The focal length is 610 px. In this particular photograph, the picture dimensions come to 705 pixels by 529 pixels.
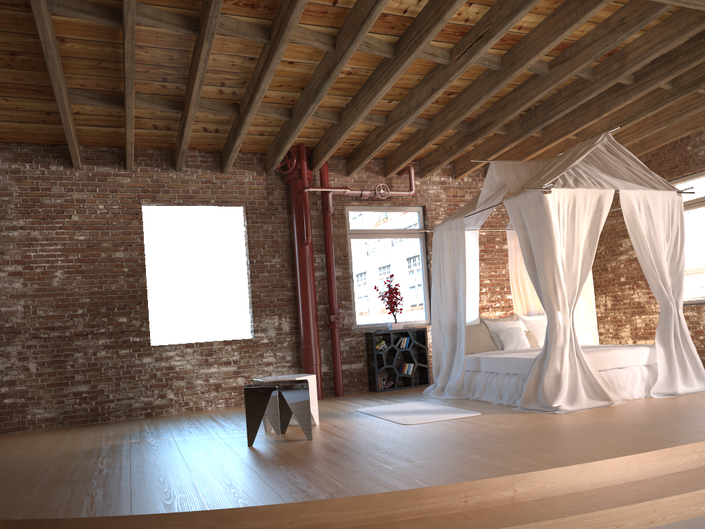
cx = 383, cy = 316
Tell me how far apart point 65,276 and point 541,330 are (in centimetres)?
597

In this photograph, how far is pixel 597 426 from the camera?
4.78 metres

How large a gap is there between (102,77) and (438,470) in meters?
4.87

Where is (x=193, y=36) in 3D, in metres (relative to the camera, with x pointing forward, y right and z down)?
(5.22, -1.64, -2.41)

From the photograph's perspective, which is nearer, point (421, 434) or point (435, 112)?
point (421, 434)

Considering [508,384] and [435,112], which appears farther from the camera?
[435,112]

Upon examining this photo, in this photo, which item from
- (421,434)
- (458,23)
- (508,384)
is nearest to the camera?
(421,434)

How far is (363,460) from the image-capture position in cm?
417

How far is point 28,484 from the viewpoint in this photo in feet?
13.8

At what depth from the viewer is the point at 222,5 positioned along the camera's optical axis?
15.8ft

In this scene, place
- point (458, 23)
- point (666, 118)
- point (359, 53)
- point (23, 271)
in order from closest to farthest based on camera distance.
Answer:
point (458, 23) < point (359, 53) < point (23, 271) < point (666, 118)

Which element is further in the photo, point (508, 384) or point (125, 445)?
point (508, 384)

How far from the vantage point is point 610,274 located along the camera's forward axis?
9776mm

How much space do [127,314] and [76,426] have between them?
56.6 inches

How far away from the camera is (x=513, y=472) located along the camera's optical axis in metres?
3.54

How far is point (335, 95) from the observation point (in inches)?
262

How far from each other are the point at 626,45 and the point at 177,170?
5.40 m

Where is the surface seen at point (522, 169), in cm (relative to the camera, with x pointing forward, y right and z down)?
(666, 153, -162)

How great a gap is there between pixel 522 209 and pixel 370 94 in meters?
1.97

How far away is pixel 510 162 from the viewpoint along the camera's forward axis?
6741 mm

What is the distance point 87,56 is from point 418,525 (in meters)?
4.93

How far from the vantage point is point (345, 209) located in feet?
28.5

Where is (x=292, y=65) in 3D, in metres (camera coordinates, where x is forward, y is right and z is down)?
(5.89, -0.89, -2.44)
